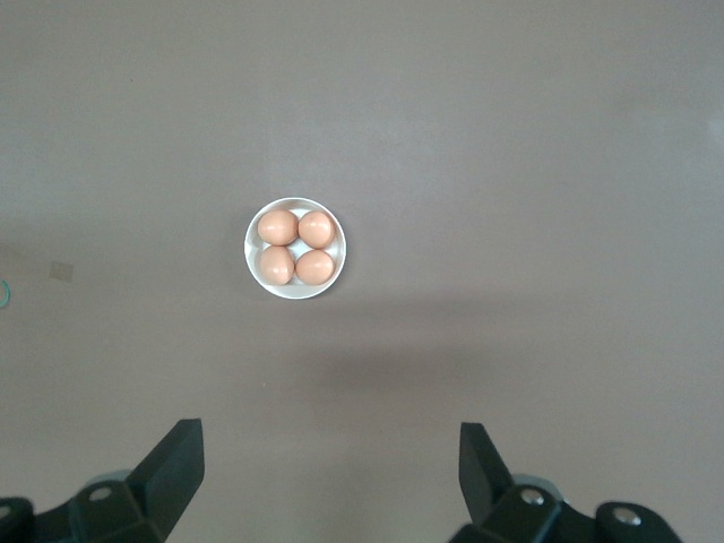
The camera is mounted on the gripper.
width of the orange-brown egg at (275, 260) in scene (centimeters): 4.0
